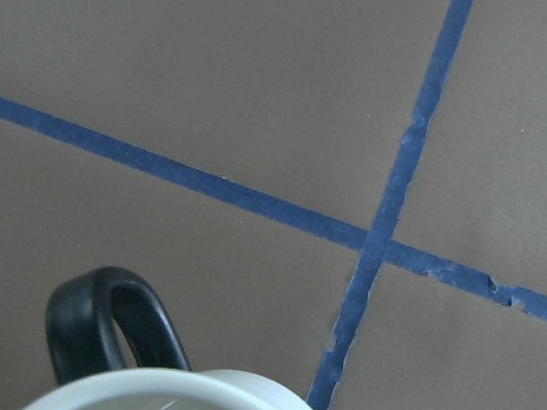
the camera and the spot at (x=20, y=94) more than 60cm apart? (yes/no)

No.

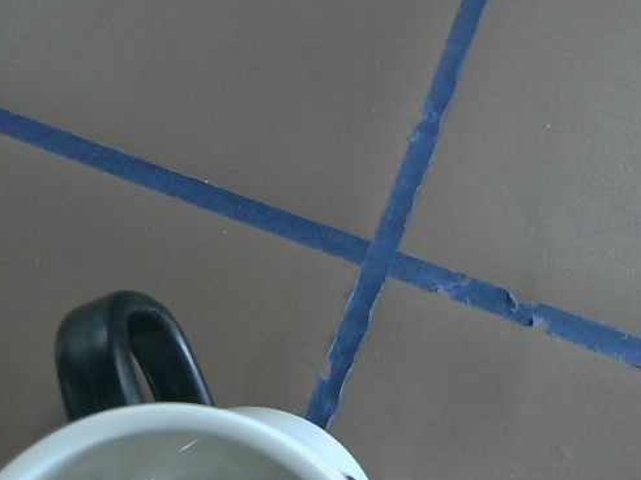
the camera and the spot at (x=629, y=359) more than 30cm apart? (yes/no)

No.

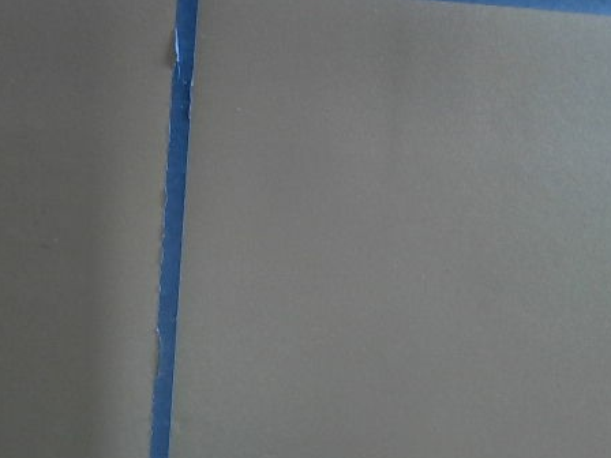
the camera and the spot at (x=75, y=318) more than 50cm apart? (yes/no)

No.

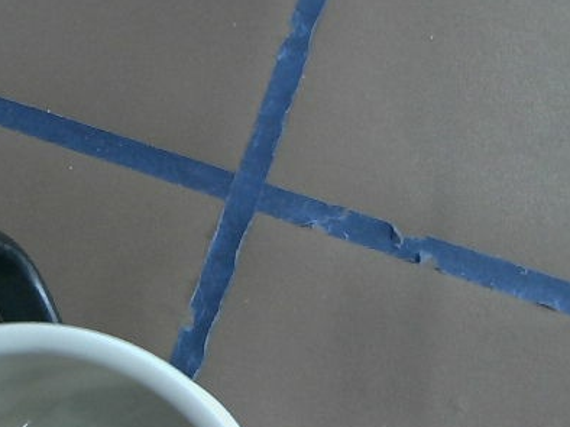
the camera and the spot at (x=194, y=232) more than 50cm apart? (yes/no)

No.

